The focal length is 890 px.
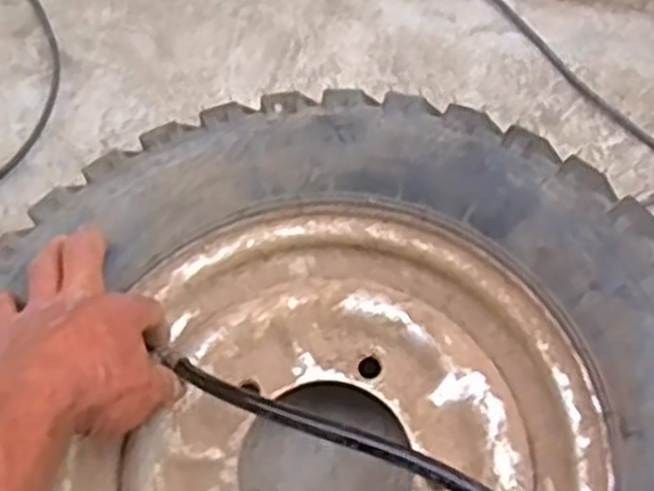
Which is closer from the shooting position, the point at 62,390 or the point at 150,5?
the point at 62,390

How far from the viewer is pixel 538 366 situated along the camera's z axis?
1.877 ft

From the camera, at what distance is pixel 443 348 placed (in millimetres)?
583

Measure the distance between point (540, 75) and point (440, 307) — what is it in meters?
0.299

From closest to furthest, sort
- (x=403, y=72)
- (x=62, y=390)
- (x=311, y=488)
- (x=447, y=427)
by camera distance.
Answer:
(x=62, y=390)
(x=447, y=427)
(x=311, y=488)
(x=403, y=72)

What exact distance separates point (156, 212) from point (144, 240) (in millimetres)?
21

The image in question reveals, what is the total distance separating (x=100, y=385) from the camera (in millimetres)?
453

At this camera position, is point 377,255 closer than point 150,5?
Yes

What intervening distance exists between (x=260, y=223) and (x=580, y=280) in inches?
8.50

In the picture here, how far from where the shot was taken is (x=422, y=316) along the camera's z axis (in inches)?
23.61

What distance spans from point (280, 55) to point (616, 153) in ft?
1.053

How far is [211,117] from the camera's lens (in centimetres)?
65.1

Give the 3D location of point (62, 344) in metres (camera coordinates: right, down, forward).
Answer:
(-0.134, 0.049, 0.453)

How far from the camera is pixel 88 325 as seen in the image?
1.566 ft

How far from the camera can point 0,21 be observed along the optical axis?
0.873 m

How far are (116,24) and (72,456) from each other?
46.2cm

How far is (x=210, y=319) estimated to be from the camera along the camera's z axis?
0.612 meters

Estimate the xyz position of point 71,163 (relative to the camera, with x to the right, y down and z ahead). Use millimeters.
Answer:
(-229, -74, 786)

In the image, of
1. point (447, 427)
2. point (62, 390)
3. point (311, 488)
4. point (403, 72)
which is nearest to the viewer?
point (62, 390)

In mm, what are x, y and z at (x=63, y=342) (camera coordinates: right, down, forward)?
(-134, 48, 456)

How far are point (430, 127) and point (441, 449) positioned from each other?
0.715 ft

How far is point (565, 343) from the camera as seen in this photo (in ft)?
1.830

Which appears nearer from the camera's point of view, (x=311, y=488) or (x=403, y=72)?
(x=311, y=488)
